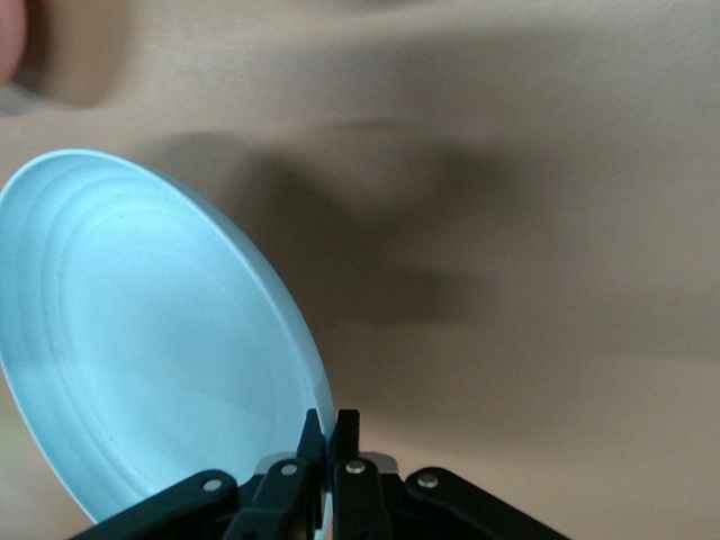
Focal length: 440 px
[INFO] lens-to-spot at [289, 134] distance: 0.22 m
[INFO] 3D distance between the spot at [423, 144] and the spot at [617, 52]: 0.08 m
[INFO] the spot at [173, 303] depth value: 0.17 m
